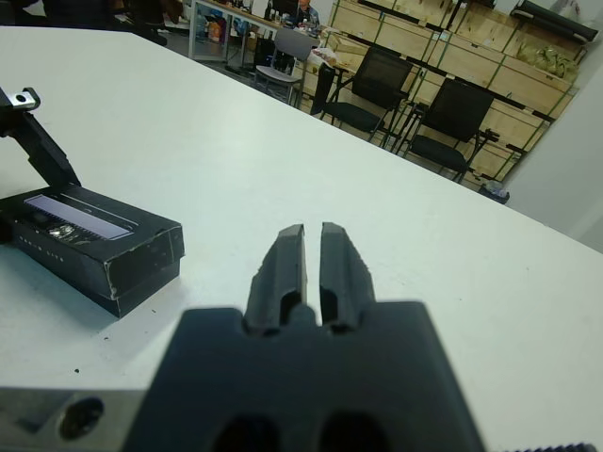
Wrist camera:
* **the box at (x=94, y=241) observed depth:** 6.3 inches
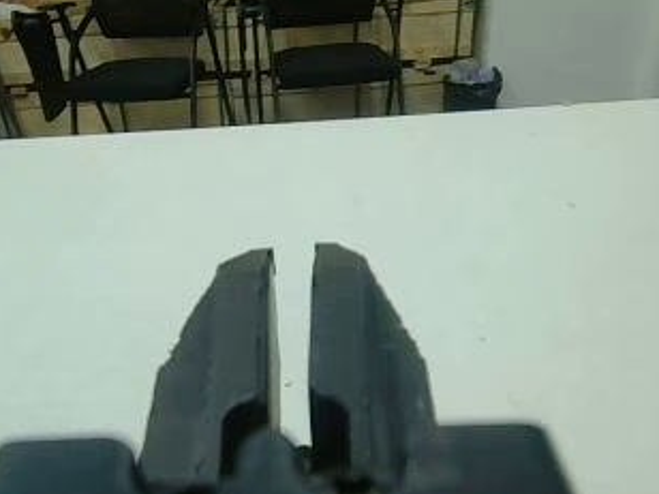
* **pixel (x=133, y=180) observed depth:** 21.6 inches
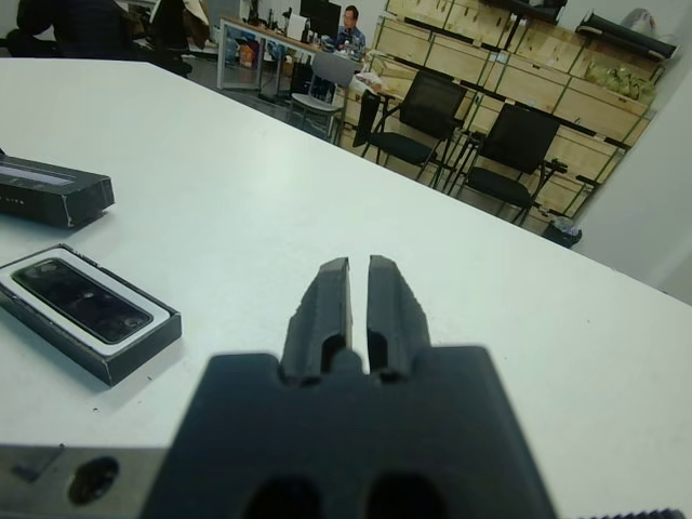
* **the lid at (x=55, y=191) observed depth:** 9.9 inches
